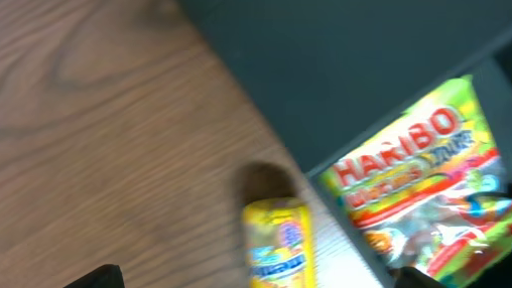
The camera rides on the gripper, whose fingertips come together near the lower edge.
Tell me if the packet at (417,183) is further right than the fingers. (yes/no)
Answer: Yes
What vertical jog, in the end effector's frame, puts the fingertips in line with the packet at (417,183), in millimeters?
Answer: Go 58 mm down.
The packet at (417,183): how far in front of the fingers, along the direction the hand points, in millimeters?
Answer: Roughly 166 mm ahead of the tips.
